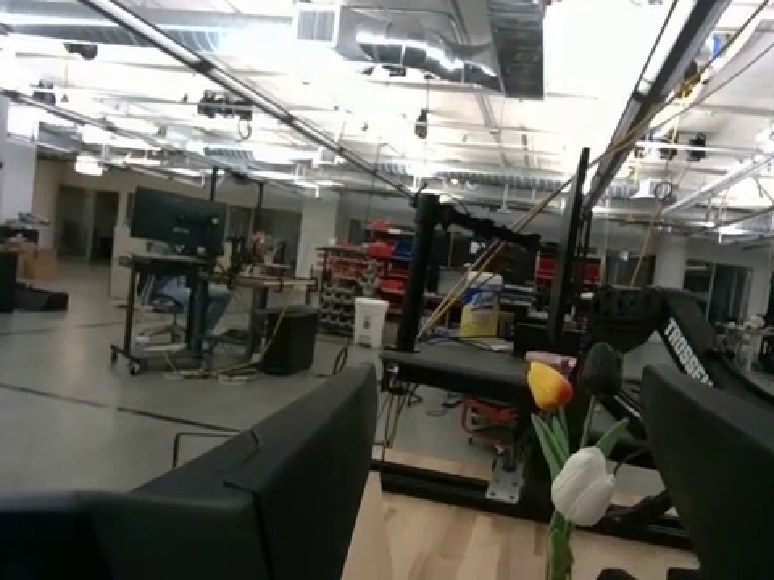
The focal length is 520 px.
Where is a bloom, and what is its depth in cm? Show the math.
Location: (550, 387)
Edges: (536, 361), (559, 406)
Size in the image = sqrt((559 - 536)**2 + (406 - 361)**2) = 51 px
Actual size ~ 4.2 cm
Depth = focal length * actual size / size in the image = 520 * 4.2 / 51 = 42.8 cm
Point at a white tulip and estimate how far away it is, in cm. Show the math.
Location: (582, 484)
Edges: (560, 513), (605, 467)
Size in the image = sqrt((605 - 560)**2 + (513 - 467)**2) = 64 px
Actual size ~ 3.9 cm
Depth = focal length * actual size / size in the image = 520 * 3.9 / 64 = 31.7 cm
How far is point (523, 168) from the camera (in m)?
4.784
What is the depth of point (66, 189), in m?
5.115
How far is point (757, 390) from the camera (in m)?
0.449
